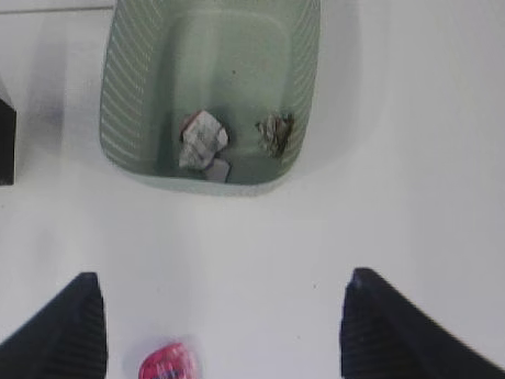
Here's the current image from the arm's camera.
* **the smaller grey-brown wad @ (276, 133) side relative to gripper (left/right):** right
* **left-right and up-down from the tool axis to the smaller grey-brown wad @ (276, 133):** right 0.054 m / down 0.087 m
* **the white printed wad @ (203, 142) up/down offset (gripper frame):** down 0.088 m
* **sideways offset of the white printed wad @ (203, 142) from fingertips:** left 0.008 m
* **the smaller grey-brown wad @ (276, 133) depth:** 0.459 m
